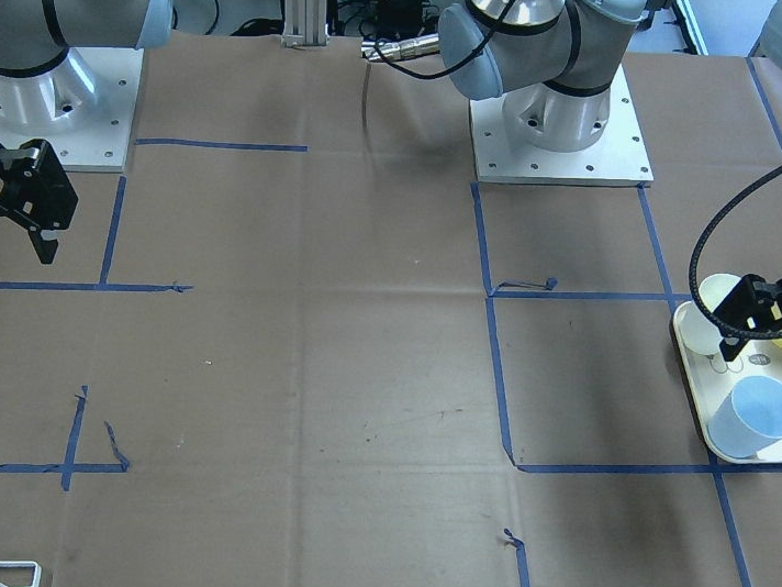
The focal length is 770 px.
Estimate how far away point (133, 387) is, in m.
0.896
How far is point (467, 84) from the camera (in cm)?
94.9
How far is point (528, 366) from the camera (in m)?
0.935
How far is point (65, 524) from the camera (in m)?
0.808
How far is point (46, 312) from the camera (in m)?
0.941
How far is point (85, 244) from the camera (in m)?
0.994
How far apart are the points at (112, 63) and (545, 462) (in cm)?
84.7
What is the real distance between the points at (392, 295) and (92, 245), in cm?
39.4
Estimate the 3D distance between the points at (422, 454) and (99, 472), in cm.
35.8
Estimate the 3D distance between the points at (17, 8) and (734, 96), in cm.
102.8
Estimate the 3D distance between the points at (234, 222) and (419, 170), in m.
0.272
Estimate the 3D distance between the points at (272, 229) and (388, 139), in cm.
23.3
